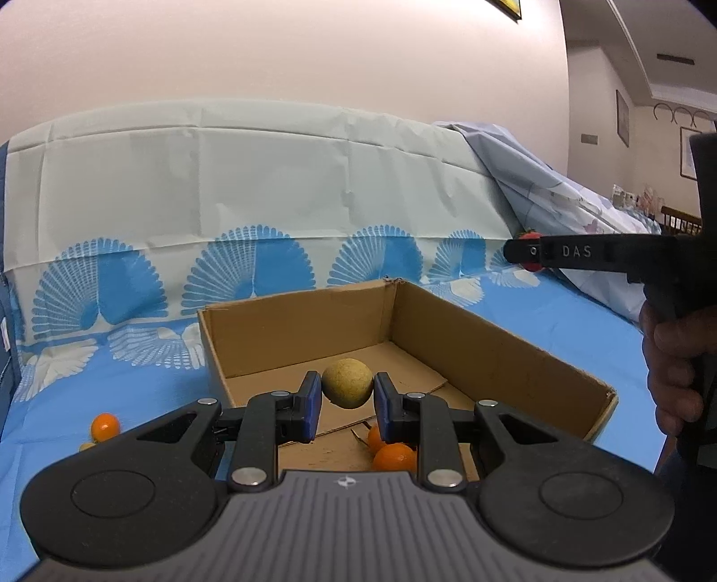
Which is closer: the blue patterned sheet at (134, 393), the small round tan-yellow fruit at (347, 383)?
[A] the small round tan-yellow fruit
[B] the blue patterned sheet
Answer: [A] the small round tan-yellow fruit
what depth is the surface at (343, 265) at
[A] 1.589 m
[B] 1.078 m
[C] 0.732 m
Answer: [C] 0.732 m
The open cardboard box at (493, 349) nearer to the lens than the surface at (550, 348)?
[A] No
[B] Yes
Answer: [B] Yes
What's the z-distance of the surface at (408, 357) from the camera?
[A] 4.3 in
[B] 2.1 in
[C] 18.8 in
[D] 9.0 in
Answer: [C] 18.8 in
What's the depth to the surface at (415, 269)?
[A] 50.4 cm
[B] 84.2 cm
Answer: [B] 84.2 cm
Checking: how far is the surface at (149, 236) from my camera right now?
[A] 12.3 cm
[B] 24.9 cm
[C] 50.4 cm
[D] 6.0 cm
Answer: [C] 50.4 cm
